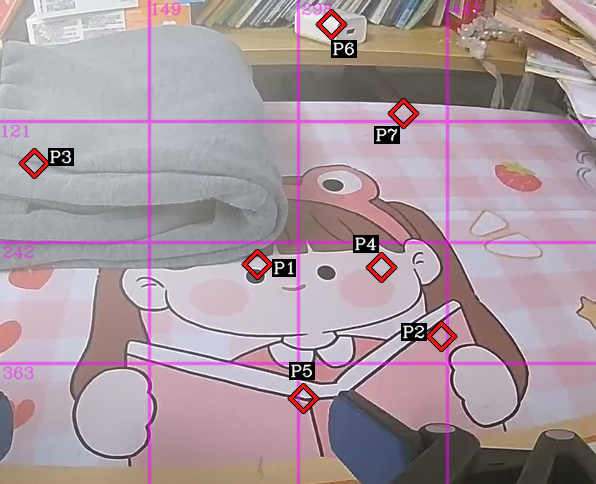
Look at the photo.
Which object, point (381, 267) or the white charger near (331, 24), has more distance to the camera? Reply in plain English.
Looks like the white charger near (331, 24).
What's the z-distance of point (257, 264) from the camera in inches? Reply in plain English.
Around 11.4 in.
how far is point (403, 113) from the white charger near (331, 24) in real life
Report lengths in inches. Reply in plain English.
The distance is about 3.9 in.
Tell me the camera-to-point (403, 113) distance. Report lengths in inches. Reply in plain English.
18.1 in.
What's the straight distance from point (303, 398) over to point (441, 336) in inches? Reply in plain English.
About 3.1 in apart.
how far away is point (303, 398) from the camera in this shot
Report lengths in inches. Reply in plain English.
8.8 in or so.
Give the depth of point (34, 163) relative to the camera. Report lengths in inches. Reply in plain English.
It's 9.7 in away.
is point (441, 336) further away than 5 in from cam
yes
